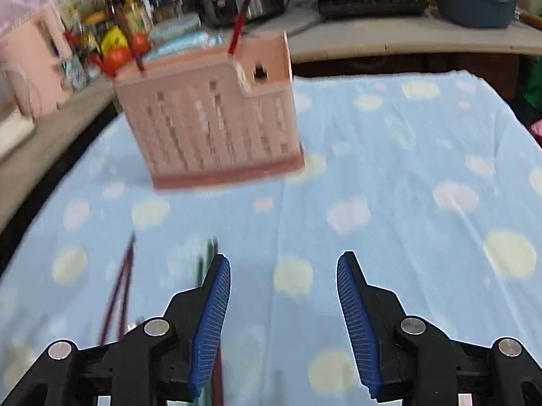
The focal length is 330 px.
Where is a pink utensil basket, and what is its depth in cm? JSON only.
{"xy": [210, 116], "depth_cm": 32.5}
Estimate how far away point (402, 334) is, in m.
0.072
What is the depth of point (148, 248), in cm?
31.8
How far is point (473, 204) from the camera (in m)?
0.287
